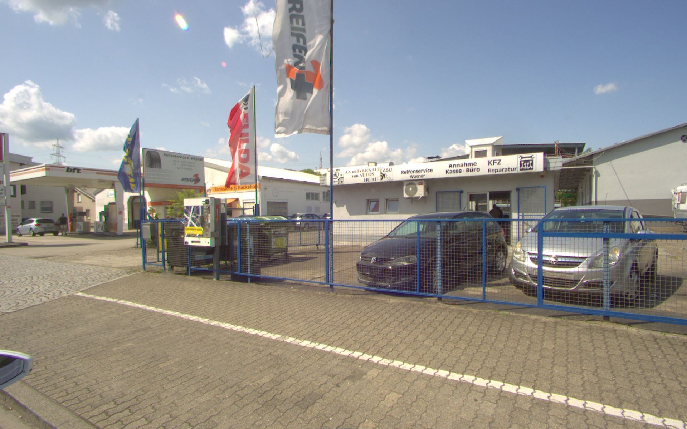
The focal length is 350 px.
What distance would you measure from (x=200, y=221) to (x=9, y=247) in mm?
16614

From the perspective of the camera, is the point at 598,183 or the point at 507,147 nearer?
the point at 598,183

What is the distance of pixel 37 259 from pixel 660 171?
36.8 meters

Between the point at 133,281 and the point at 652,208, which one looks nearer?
the point at 133,281

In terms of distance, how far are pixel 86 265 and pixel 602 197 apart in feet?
108

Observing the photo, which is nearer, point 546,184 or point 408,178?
point 546,184

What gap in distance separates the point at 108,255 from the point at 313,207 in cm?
2392

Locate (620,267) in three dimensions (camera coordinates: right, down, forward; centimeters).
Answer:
(387, 62, 492)

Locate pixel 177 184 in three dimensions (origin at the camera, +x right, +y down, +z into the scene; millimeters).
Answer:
(-4865, -1029, 10286)

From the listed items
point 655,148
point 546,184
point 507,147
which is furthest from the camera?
point 507,147

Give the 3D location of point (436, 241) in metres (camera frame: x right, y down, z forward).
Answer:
(1.45, 0.30, 5.51)

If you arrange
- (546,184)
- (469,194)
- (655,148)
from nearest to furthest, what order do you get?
(546,184), (469,194), (655,148)

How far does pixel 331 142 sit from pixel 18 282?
786 cm

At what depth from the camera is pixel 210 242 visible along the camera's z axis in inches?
297

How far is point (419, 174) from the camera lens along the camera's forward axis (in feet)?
47.0

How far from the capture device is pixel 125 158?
673 inches

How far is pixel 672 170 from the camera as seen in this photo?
25.3 meters

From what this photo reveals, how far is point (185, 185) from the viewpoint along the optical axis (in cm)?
1050

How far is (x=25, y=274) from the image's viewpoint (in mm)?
8989

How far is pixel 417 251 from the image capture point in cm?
546

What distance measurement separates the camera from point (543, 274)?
4564 millimetres

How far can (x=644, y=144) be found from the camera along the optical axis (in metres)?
26.1

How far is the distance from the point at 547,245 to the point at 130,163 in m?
18.4
